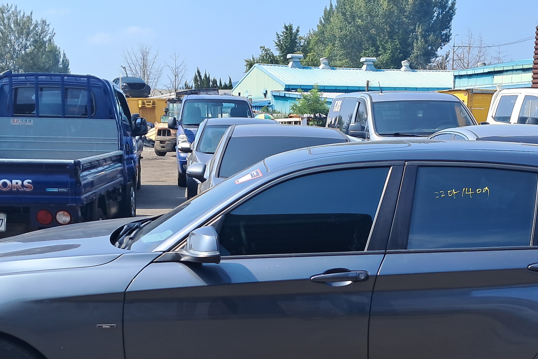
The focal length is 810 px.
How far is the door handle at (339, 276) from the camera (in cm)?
335.9
